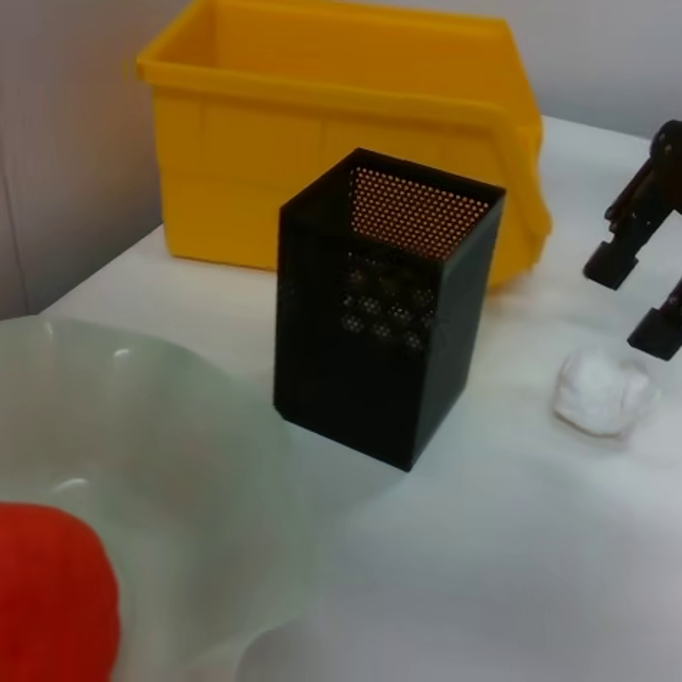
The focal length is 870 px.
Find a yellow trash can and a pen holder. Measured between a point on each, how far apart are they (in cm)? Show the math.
Yellow trash can: pixel (272, 84), depth ~ 43.0 cm
Pen holder: pixel (416, 297), depth ~ 33.4 cm
Difference across the image ~ 12.3 cm
Depth difference = 43.0 - 33.4 = 9.6 cm
Straight-line distance = sqrt(difference across the image**2 + depth difference**2) = sqrt(12.3**2 + 9.6**2) = 15.6 cm
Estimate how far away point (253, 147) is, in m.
0.460
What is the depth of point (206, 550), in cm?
32.5
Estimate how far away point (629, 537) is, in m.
0.363
